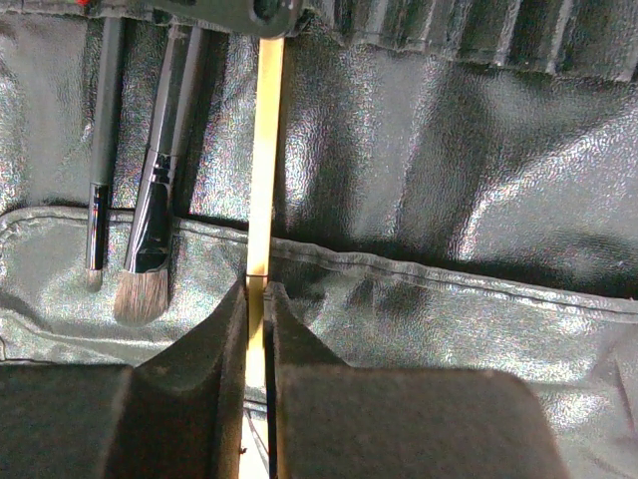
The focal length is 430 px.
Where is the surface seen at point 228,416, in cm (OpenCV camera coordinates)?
(-1.5, 2.9, 6.9)

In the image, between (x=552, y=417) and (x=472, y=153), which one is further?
(x=552, y=417)

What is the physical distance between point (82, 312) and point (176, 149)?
7.9 centimetres

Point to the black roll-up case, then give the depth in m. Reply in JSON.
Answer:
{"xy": [477, 180], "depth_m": 0.130}

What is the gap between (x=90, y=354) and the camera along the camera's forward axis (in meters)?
0.163

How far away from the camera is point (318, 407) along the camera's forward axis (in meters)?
0.031

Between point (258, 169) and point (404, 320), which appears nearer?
point (258, 169)

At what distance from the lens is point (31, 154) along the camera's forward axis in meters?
0.135

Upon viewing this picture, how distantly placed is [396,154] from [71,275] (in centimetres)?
12.3

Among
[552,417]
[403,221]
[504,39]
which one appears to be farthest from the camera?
[552,417]

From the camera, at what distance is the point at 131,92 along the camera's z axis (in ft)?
0.412

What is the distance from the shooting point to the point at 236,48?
12.1 centimetres

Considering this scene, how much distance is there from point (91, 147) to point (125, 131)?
0.045 ft

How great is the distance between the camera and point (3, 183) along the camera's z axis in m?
0.139

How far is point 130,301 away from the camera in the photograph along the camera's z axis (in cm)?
15.0

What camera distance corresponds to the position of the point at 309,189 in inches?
5.26

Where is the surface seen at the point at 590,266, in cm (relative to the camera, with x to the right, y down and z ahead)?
(8.2, 0.8, 13.8)

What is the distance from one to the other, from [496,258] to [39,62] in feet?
0.509
